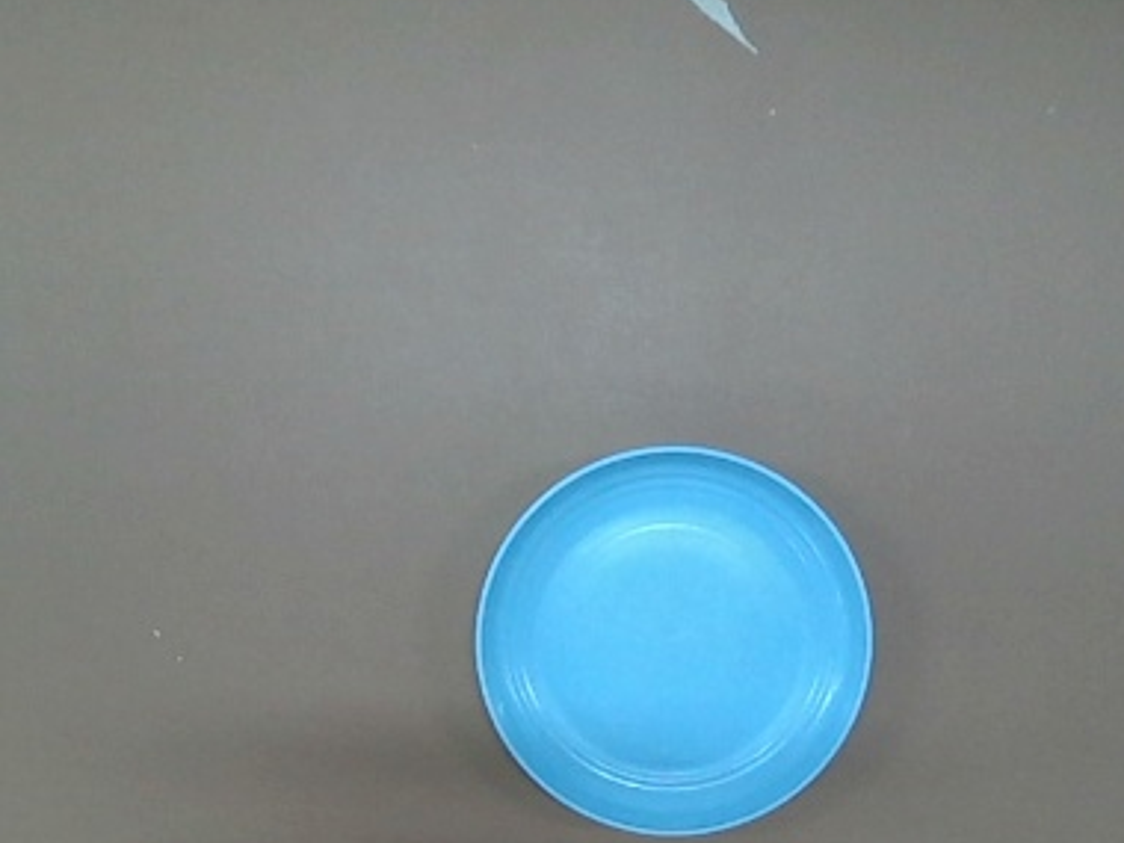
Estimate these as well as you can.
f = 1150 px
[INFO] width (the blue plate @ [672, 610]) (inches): 7.7
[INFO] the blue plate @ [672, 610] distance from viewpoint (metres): 0.590
